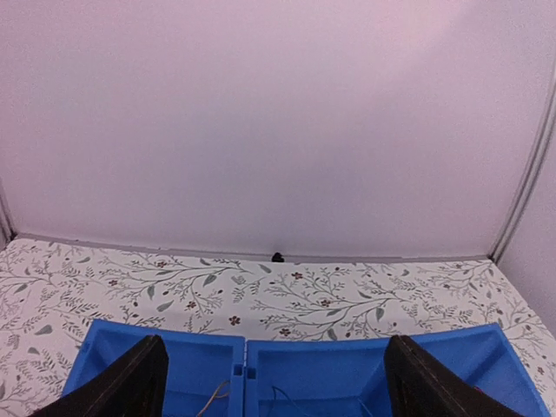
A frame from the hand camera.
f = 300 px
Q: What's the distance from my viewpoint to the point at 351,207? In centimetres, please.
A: ~52.9 centimetres
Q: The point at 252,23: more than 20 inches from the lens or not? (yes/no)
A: No
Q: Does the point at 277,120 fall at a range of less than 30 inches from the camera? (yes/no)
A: Yes
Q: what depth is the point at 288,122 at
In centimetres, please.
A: ~44.8 centimetres
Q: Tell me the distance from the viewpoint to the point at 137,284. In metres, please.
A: ~0.434 metres
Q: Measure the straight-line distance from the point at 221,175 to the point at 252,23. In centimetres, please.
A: ~24.6 centimetres
